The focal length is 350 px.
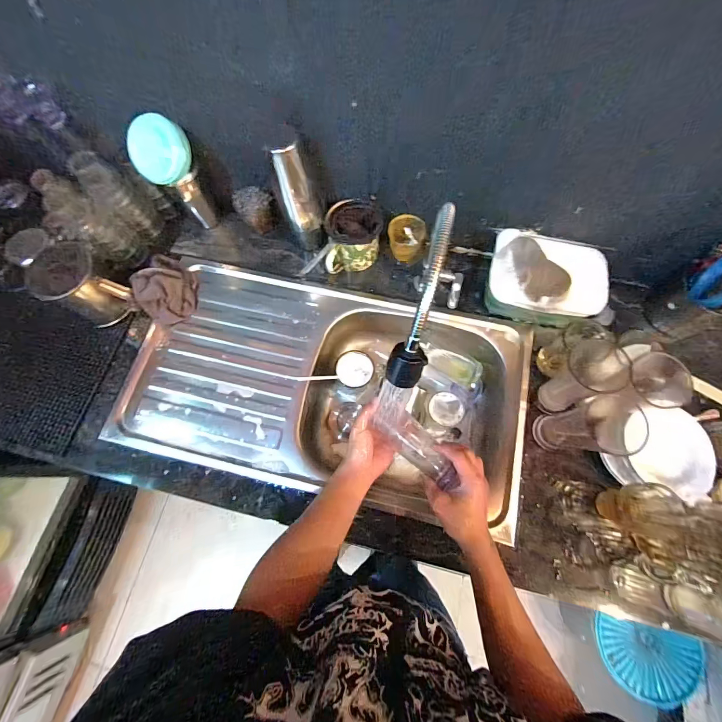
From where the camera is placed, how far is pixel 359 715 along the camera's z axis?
25.2 centimetres

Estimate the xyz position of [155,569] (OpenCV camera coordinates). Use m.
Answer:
(-0.821, 0.834, 1.388)

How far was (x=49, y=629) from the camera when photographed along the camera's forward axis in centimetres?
108.9

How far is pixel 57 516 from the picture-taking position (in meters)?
1.102

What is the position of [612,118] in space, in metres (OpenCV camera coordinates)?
(0.370, -0.358, 0.512)

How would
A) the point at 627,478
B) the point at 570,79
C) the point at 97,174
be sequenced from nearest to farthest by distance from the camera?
the point at 570,79
the point at 627,478
the point at 97,174

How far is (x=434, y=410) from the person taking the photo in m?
0.693

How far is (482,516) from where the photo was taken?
0.469 metres

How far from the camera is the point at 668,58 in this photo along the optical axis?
1.479 feet

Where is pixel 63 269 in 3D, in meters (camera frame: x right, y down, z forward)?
(-0.521, -0.161, 0.609)

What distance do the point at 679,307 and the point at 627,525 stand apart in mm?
393

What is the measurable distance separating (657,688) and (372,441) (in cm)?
122.4

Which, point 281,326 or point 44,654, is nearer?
point 281,326

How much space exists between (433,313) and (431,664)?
54.9 cm

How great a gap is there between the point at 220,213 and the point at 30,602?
1.275 metres

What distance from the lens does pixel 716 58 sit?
1.405ft

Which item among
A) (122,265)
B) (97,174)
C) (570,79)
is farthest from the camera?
(122,265)

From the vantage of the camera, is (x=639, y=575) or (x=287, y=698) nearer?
(x=287, y=698)

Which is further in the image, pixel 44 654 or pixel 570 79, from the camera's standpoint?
pixel 44 654

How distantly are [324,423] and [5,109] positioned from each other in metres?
0.834

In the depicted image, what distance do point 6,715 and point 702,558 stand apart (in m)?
1.716

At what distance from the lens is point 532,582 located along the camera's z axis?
1.783ft

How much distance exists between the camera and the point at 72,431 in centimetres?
65.3
